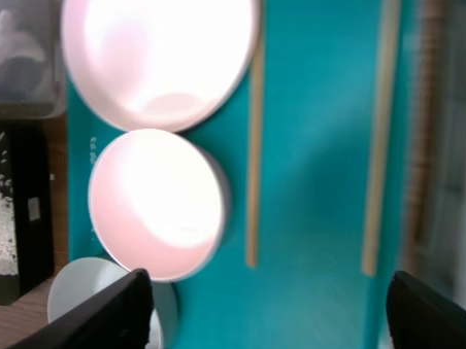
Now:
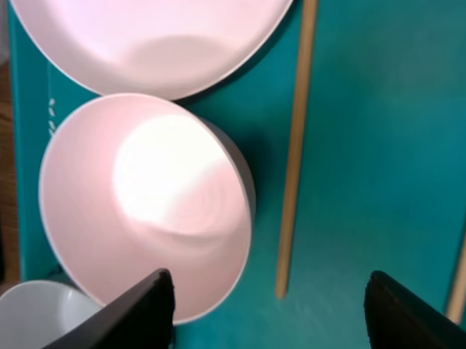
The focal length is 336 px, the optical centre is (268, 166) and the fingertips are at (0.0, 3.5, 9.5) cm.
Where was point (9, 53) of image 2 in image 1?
[66, 107]
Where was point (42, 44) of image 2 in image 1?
[89, 100]
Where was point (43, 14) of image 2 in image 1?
[90, 81]
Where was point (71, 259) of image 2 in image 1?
[110, 242]
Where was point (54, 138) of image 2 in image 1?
[97, 162]
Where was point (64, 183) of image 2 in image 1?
[105, 193]
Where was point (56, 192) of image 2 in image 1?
[100, 198]
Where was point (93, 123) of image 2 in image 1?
[123, 150]
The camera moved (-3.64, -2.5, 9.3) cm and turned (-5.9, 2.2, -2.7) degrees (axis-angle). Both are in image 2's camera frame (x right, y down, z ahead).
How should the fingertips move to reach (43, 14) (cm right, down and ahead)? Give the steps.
Match in image 1: (90, 81)
Lens distortion: small
With the camera's turn undone = (90, 81) rotated by (5.9, -2.2, 2.7) degrees = (72, 32)
Disparity in x = 72 − 43 = 29 px
Pixels from centre = 72 − 268 = -196 px
Depth = (focal length × move right − pixels from centre × move ahead) ÷ disparity = (336 × (-3.64) − (-196) × 9.3) ÷ 29 = (-1223.04 − (-1822.8)) ÷ 29 = 599.76 ÷ 29 = 20.7 cm
Right of the camera ≈ -14.0 cm
Down from the camera ≈ -9.5 cm
Offset = (right, down, depth) − fingertips = (-14.0, -9.5, 20.7) − (0.0, 3.5, 9.5) = (-14.0, -13.0, 11.2) cm
Between the fingers? no
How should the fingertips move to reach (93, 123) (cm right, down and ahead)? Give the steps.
Match in image 1: (123, 150)
Lens distortion: small
With the camera's turn undone = (123, 150) rotated by (5.9, -2.2, 2.7) degrees = (107, 107)
Disparity in y = 107 − 123 = -16 px
Pixels from centre = 107 − 166 = -59 px
Depth = (focal length × move down − pixels from centre × move ahead) ÷ disparity = (336 × (-2.5) − (-59) × 9.3) ÷ (-16) = (-840 − (-548.7)) ÷ (-16) = -291.3 ÷ (-16) = 18.2 cm
Right of the camera = (x − centre x) × depth ÷ focal length = (93 − 268) × 18.2 ÷ 336 = -9.5 cm
Down from the camera = (y − centre y) × depth ÷ focal length = (123 − 166) × 18.2 ÷ 336 = -2.3 cm
Offset = (right, down, depth) − fingertips = (-9.5, -2.3, 18.2) − (0.0, 3.5, 9.5) = (-9.5, -5.8, 8.7) cm
Between the fingers? no
